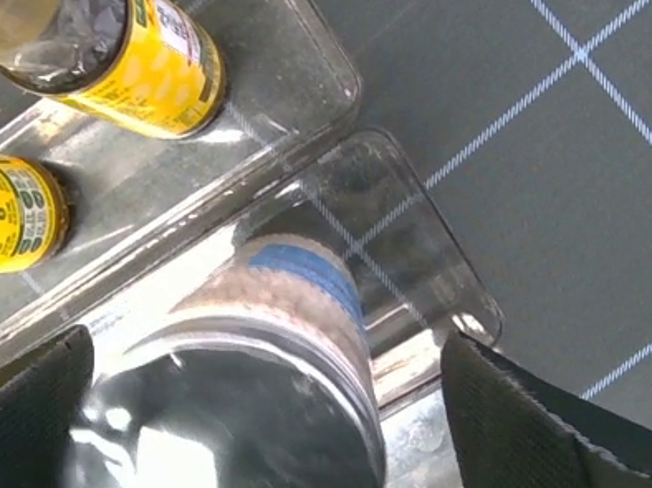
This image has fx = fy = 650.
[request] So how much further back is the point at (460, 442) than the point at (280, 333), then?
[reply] 0.027 m
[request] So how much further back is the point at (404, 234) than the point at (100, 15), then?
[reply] 0.118 m
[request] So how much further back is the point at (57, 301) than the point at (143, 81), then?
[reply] 0.091 m
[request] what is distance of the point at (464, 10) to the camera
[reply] 0.242 m
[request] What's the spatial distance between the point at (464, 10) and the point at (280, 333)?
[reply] 0.176 m
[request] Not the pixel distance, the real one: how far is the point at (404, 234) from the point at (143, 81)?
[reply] 0.121 m
